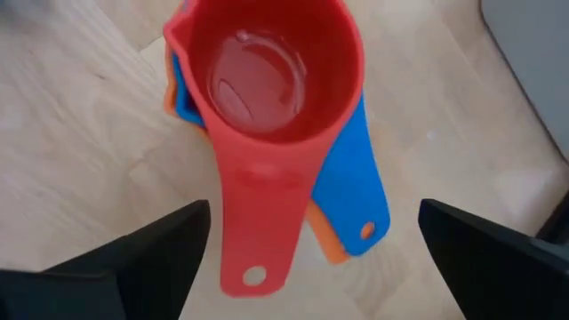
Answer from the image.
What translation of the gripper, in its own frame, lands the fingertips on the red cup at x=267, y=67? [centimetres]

1.9 centimetres to the left / 5.0 centimetres up / 4.4 centimetres forward

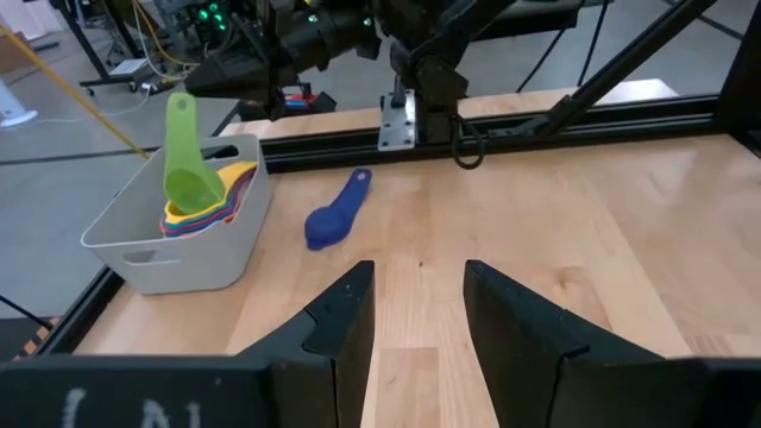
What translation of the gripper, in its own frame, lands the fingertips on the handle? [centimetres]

19.9 centimetres to the left / 2.0 centimetres up / 26.4 centimetres forward

